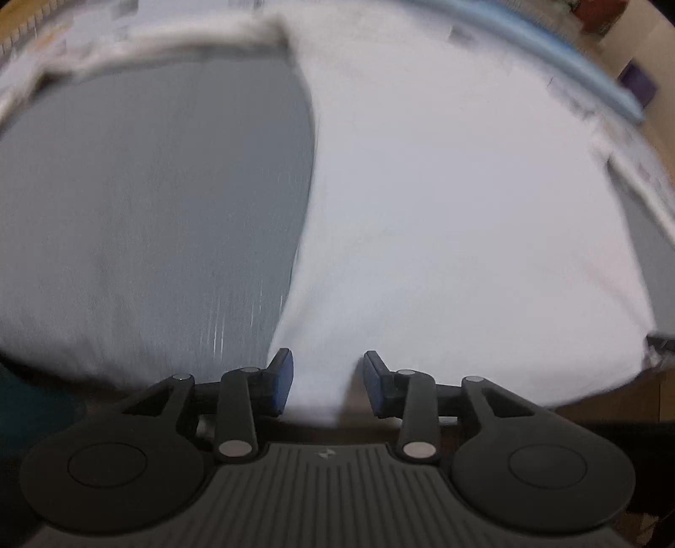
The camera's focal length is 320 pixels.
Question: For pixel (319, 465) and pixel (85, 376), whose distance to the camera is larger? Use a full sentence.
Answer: Ranking pixel (319, 465) and pixel (85, 376) by depth, the farther comes out as pixel (85, 376).

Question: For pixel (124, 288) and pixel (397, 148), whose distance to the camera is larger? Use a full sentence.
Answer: Ranking pixel (124, 288) and pixel (397, 148) by depth, the farther comes out as pixel (397, 148).

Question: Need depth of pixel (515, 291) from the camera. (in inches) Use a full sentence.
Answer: From the lens, pixel (515, 291) is about 7.7 inches away.

